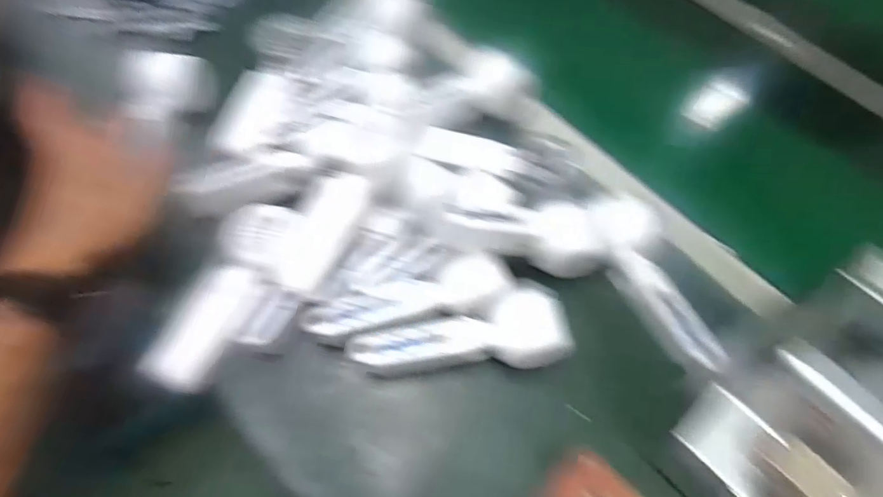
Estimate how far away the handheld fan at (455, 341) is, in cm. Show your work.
Endpoints: (367, 371), (563, 306)
True span ≈ 17.4 cm
Apparent span = √((563 - 367)² + (371 - 306)²) = 206 px
Focal length ≈ 500 px
Depth = focal length × true span / apparent span = 500 × 17.4 / 206 = 42.2 cm
